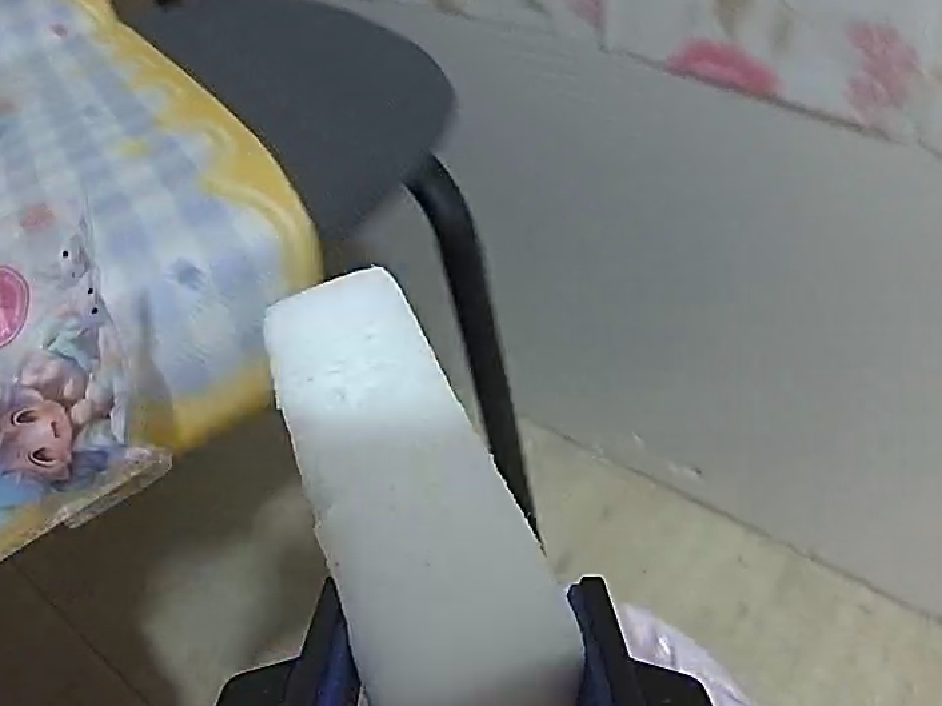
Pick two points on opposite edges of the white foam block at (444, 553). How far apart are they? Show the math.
Actual span ≈ 2.8 cm
Endpoints: (340, 592), (527, 524)
Apparent span = sqrt((527 - 340)^2 + (592 - 524)^2) = 199 px
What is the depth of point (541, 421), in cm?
82.7
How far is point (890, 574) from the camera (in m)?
0.647
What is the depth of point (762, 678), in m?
0.632
